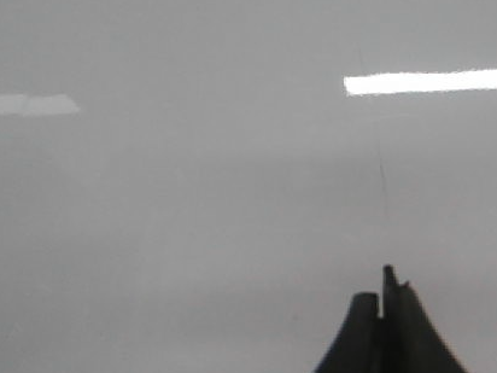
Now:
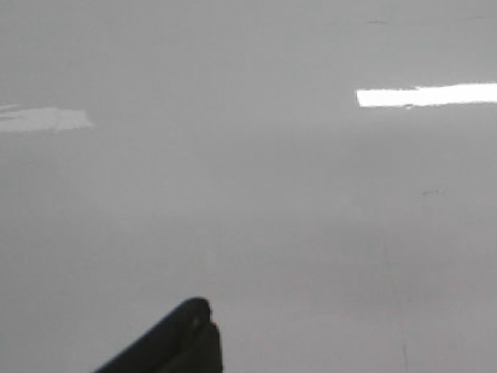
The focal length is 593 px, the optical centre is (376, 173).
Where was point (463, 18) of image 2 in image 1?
out of view
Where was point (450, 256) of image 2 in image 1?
[435, 61]
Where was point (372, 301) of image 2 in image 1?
[343, 115]
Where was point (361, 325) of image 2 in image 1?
[330, 144]
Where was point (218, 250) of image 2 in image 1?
[163, 58]
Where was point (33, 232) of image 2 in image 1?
out of view
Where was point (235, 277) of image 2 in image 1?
[183, 89]
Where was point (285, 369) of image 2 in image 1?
[241, 198]
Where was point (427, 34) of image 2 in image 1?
out of view
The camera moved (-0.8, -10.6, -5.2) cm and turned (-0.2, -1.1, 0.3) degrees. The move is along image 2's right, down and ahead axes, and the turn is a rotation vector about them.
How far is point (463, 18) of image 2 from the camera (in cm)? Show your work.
In image 1: out of view, so can't triangulate
Depth ≈ 34.0 cm
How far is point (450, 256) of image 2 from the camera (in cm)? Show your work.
In image 1: (435, 61)
Lens distortion: small
With the camera's turn undone = (435, 61) rotated by (0.2, 1.1, -0.3) degrees = (446, 58)
Disparity in y = 58 - 256 = -198 px
Pixels from centre = 58 - 173 = -115 px
Depth = (focal length · move down - pixels from centre · move ahead) / disparity = (593 · (-10.6) - (-115) · (-5.2)) / (-198) = (-6285.8 - 598) / (-198) = -6883.8 / (-198) = 34.8 cm
